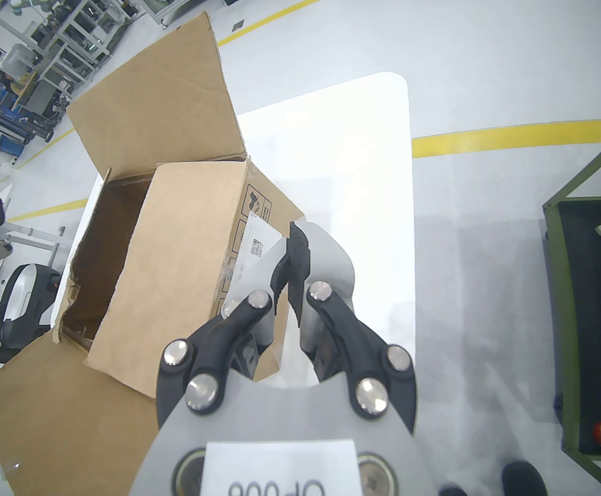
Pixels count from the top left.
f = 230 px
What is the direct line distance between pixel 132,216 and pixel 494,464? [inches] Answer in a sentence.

From pixel 132,216 to pixel 494,464 it is 45.3 in.

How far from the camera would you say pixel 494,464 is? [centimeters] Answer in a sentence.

From the viewpoint of this photo, pixel 494,464 is 56.3 cm away.

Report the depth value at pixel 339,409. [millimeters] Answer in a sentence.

The distance from the camera to pixel 339,409 is 55 mm.

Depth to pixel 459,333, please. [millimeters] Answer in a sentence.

In camera coordinates, pixel 459,333 has a depth of 699 mm.

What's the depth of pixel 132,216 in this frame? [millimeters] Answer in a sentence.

From where the picture was taken, pixel 132,216 is about 408 mm away.

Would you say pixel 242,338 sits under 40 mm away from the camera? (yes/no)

No

